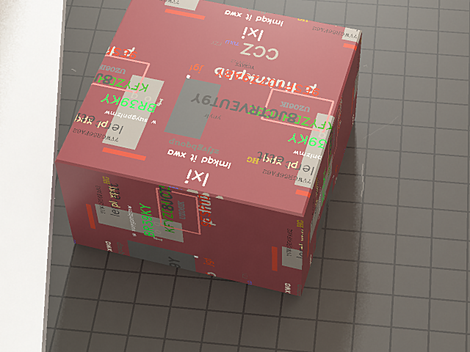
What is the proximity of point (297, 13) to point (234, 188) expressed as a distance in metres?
0.155

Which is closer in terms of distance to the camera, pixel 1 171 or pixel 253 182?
pixel 253 182

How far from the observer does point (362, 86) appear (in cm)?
54.7

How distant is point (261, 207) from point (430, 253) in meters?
0.089

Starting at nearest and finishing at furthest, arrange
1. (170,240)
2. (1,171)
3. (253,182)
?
(253,182) < (170,240) < (1,171)

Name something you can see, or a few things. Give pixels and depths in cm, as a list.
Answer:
- box (213, 140): 45.9 cm

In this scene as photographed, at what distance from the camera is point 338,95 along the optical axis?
47.0 centimetres

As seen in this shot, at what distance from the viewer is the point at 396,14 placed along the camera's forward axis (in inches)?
22.54

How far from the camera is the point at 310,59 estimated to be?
1.582ft

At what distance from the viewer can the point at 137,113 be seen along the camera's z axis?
0.468 m

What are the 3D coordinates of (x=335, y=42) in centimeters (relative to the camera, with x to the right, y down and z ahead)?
(4.0, -5.3, 48.7)

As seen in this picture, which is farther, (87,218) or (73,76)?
(73,76)

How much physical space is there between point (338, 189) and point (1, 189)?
0.457 ft

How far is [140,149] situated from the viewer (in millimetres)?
458

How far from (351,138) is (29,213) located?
0.140 m

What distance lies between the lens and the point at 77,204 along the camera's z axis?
0.475 m

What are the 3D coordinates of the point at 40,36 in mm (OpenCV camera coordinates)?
(-89, -64, 559)

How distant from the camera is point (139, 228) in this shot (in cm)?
47.6
